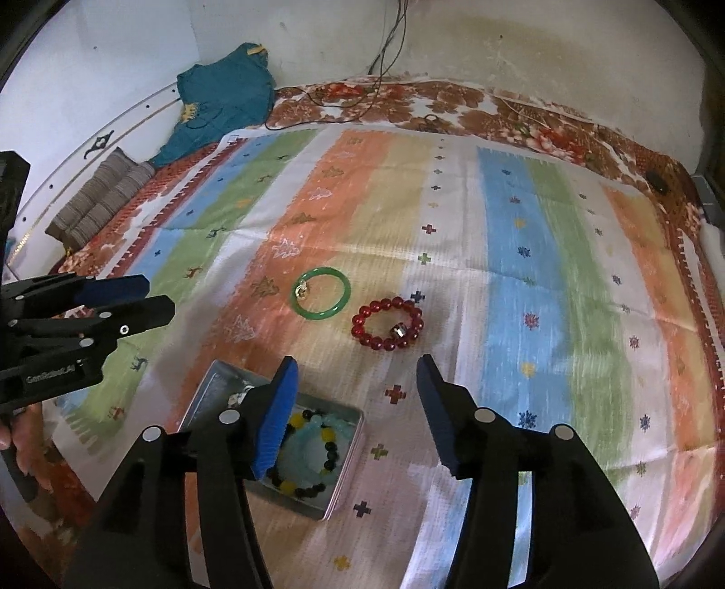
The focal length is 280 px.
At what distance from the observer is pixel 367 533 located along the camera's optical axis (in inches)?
6.76

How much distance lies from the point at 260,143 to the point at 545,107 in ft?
2.851

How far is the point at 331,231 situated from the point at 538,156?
1.804 feet

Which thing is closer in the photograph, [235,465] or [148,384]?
[235,465]

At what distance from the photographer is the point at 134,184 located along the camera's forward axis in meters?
0.577

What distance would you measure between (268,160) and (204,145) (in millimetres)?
369

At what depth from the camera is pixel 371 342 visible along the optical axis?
0.929ft

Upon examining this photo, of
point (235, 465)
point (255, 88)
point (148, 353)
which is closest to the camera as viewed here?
point (235, 465)

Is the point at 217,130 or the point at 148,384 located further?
the point at 217,130

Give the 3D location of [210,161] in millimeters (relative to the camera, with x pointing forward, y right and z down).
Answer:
(619, -419, -373)

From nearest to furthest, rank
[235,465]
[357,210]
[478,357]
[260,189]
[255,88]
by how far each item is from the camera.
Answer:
[235,465] → [478,357] → [357,210] → [260,189] → [255,88]

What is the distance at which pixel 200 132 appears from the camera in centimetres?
66.7

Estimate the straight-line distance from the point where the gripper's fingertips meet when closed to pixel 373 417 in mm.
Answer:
139

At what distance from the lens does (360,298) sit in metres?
0.324

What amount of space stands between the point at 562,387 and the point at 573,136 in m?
0.737

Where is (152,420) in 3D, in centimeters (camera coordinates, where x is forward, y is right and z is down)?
(23.3, -24.4, 14.5)

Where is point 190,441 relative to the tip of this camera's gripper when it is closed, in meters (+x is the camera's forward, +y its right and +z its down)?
(-0.069, -0.050, 0.004)

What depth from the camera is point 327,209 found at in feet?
1.393

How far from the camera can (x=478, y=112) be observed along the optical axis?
611mm

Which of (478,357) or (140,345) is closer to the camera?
(478,357)

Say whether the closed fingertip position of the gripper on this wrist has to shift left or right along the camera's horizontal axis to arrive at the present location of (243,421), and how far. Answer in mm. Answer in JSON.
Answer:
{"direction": "left", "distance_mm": 36}

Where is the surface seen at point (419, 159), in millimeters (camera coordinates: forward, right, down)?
(499, 115, -273)

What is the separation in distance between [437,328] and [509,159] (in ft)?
1.562

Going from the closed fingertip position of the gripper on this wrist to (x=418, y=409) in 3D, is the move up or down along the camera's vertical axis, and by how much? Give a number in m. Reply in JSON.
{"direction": "down", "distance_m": 0.068}

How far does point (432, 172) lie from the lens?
46.6cm

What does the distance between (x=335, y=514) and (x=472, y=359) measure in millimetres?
200

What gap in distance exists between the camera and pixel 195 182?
1.825ft
